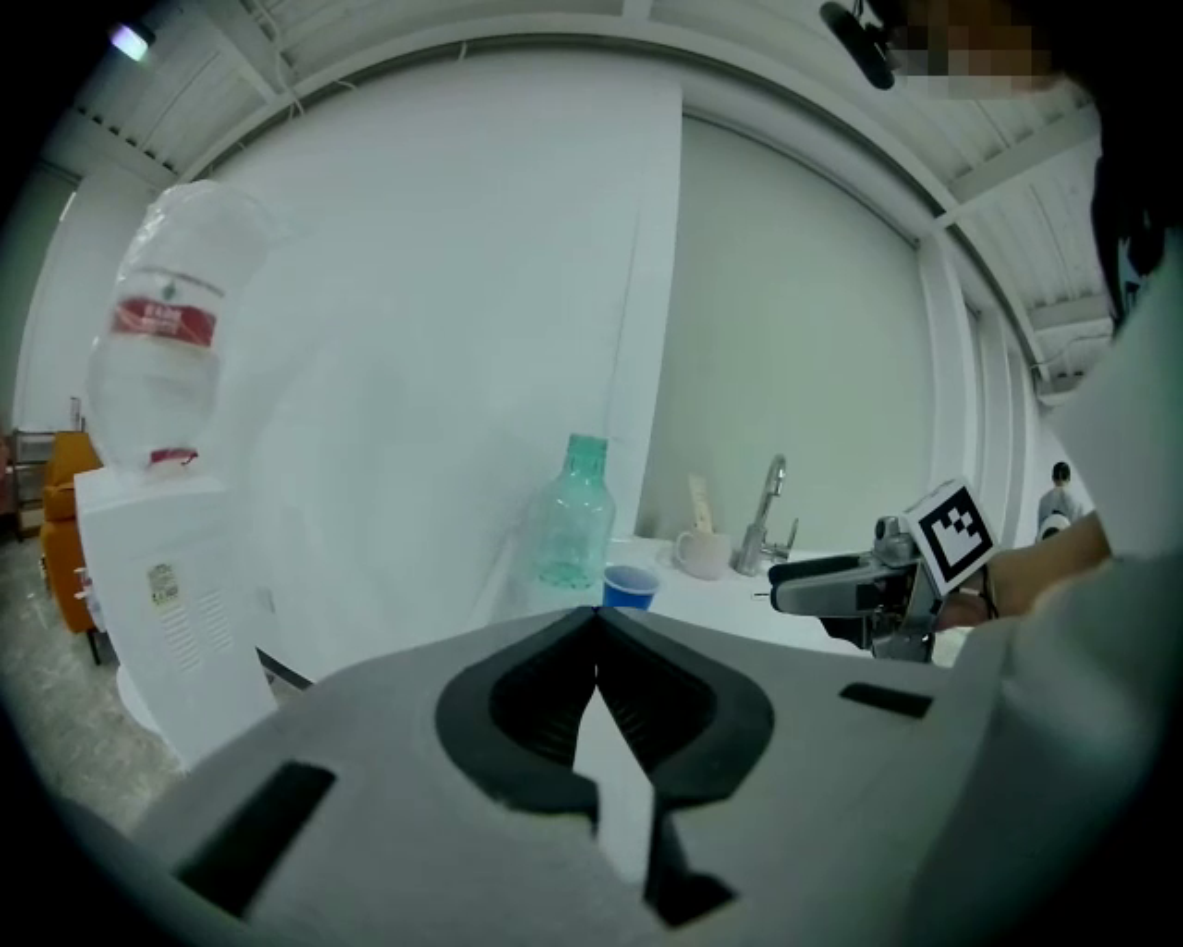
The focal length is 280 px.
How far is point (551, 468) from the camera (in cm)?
56.0
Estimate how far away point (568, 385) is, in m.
0.552
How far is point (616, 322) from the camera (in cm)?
54.9
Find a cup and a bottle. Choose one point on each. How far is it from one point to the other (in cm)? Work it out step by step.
Cup: at (633, 589), depth ≈ 30.3 cm
Bottle: at (577, 515), depth ≈ 42.4 cm
Gap across the image ≈ 9.7 cm
Depth gap = 42.4 - 30.3 = 12.1 cm
Distance = √(gap across the image² + depth gap²) = √(9.7² + 12.1²) = 15.5 cm
